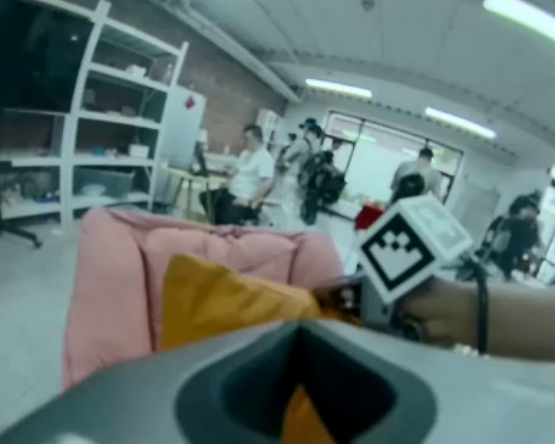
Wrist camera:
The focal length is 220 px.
<question>Work out how far the surface at column 446, row 91 is from the camera's viewpoint. (Unit: metres) A rough figure will do.</question>
<answer>~2.3 metres.</answer>
<question>Camera-to-surface at column 109, row 135 range (metres)? A rough figure will do.</question>
<answer>~2.1 metres.</answer>
<question>how far away is the surface at column 347, row 280 from the camera in this shot
(Unit: metres) A rough figure will do.</question>
<answer>~0.2 metres.</answer>
<question>Report the depth value at the surface at column 112, row 201. (Unit: metres) A rough figure will do.</question>
<answer>~2.0 metres.</answer>
